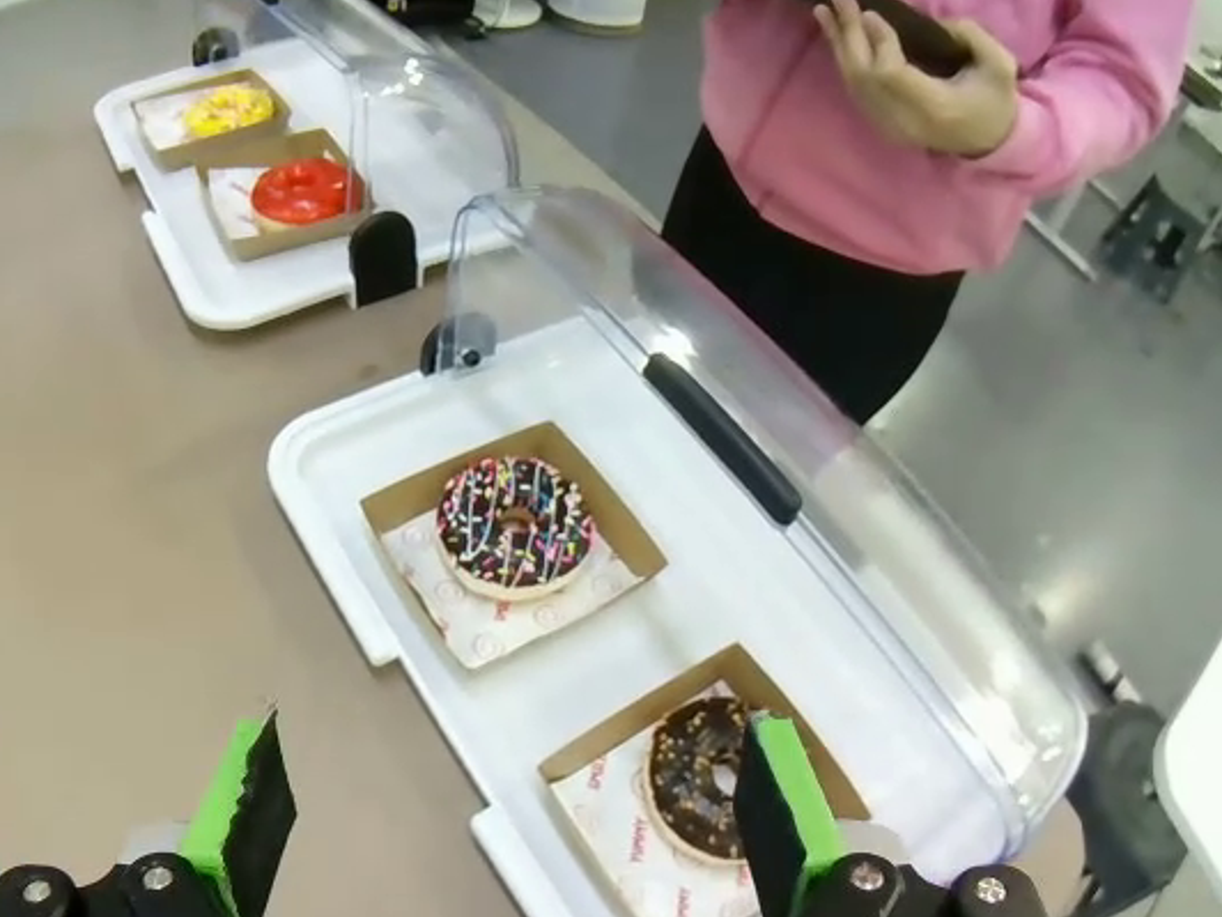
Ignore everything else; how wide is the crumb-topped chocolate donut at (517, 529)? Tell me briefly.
The physical width of the crumb-topped chocolate donut at (517, 529) comes out to 9.3 cm.
